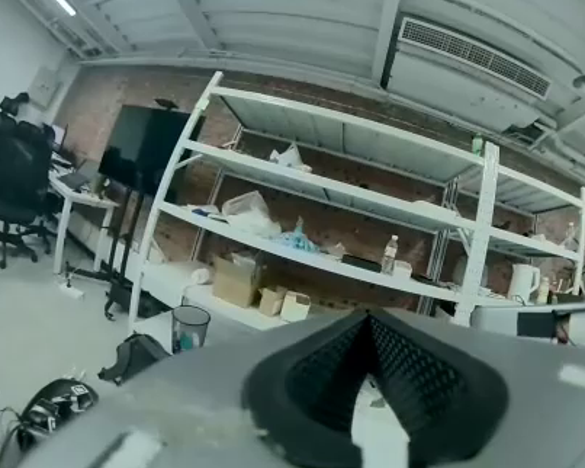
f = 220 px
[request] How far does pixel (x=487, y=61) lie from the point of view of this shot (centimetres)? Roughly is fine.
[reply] 79
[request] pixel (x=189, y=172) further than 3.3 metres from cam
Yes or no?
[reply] No.
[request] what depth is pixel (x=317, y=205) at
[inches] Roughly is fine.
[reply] 69
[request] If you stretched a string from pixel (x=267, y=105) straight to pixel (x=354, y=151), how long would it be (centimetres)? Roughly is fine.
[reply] 74
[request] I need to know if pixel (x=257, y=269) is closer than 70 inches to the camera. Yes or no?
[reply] Yes.
